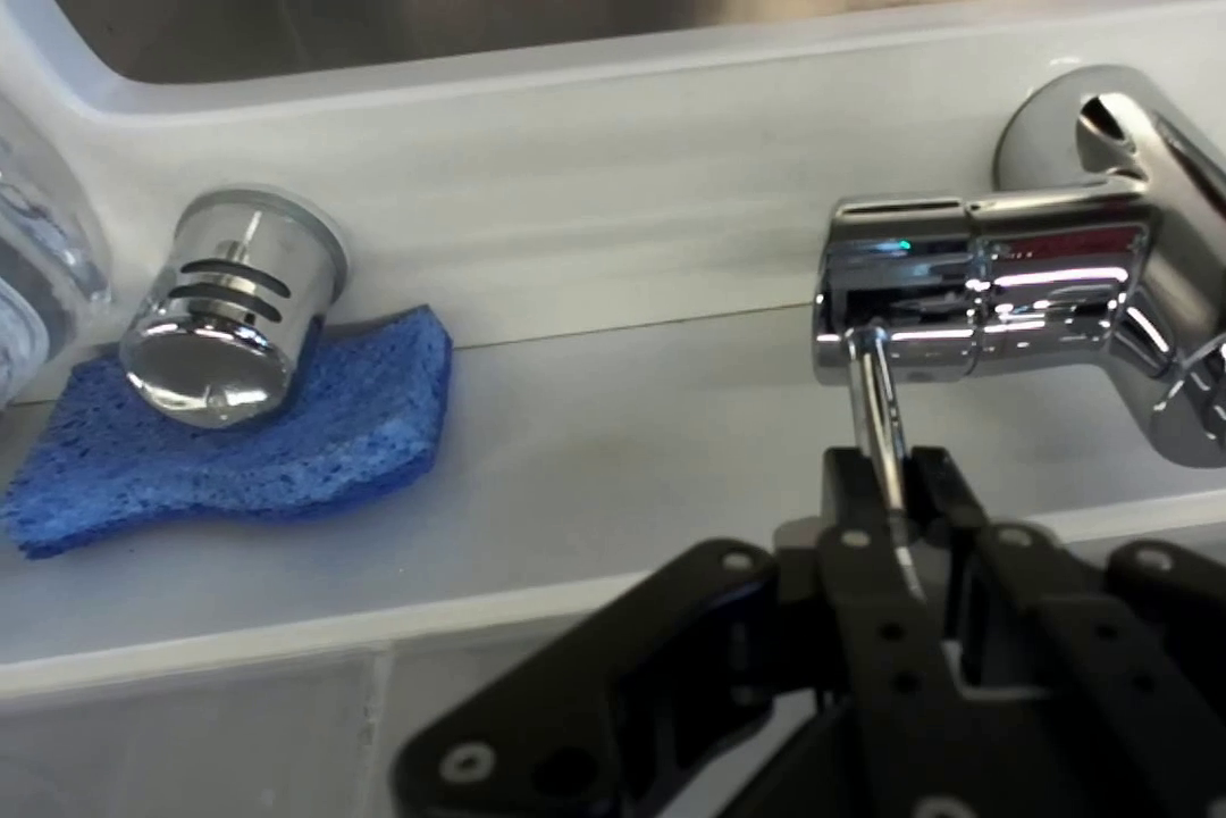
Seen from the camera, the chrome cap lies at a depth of 20.8 centimeters.
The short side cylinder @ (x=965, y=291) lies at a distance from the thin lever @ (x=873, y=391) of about 3.6 centimeters.
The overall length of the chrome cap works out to 6.8 centimeters.
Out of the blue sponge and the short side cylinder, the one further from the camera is the blue sponge.
